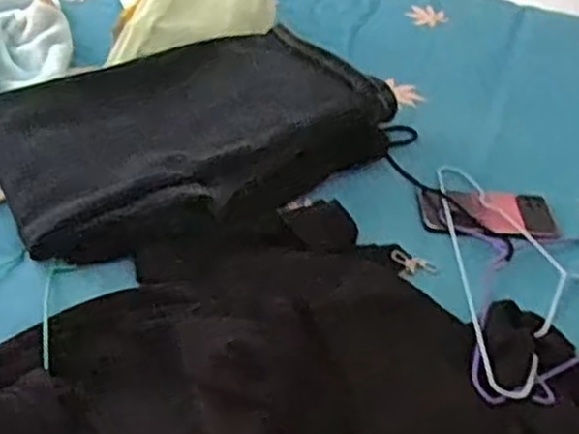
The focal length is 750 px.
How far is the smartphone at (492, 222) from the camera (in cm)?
90.1
